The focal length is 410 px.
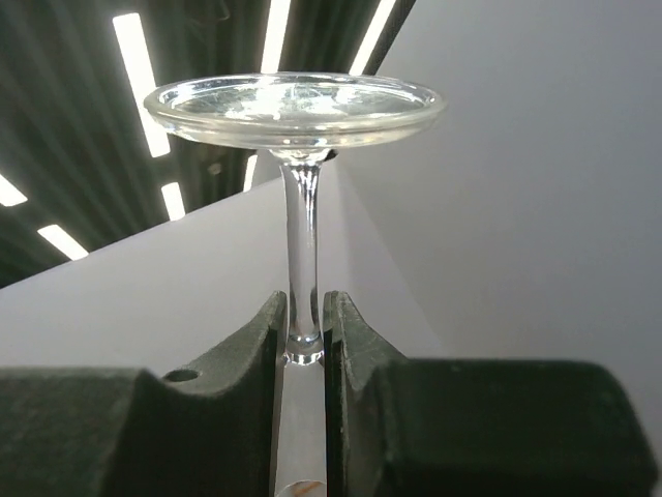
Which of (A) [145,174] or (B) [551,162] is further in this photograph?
(A) [145,174]

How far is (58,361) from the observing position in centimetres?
81.8

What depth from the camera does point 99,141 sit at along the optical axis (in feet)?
7.867

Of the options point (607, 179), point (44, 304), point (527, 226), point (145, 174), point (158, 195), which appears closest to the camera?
point (607, 179)

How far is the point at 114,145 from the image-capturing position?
2.499 metres

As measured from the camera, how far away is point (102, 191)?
2868mm

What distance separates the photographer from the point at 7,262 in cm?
304.0

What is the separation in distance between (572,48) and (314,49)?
8.062ft

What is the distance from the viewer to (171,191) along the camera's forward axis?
10.929 feet

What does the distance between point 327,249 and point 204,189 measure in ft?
9.369

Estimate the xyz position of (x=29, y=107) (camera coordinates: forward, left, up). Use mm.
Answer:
(1939, 1457, 699)

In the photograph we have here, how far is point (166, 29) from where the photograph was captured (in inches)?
76.15

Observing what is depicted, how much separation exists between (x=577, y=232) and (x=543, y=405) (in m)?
0.634

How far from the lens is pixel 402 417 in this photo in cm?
3.2

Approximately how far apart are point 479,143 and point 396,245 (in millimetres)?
386

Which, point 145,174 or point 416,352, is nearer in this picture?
point 416,352

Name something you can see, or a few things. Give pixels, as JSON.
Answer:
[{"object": "wine glass", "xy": [300, 238]}]

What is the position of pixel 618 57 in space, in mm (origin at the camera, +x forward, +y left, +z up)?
(449, -319, 217)
